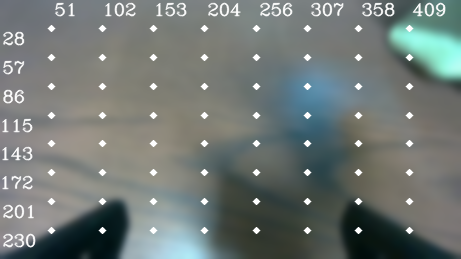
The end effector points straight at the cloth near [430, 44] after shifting 185 millimeters to the right and 49 millimeters up.
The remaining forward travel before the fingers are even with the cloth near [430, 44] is 159 millimeters.
